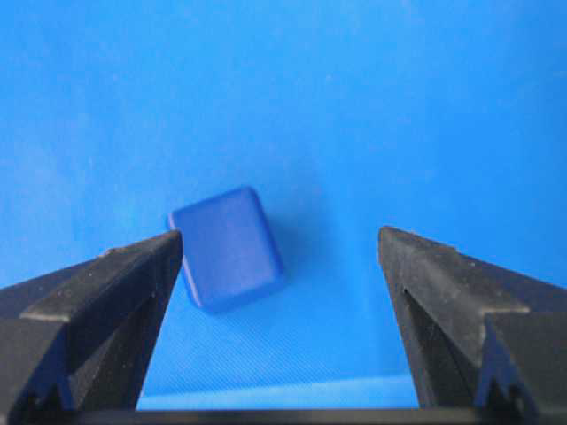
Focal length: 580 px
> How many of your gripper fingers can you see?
Two
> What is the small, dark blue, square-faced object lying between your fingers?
A blue block
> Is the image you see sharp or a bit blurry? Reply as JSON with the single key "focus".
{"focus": "a bit blurry"}
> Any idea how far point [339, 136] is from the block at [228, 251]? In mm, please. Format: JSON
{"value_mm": 103}
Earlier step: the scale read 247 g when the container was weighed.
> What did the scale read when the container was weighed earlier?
247 g
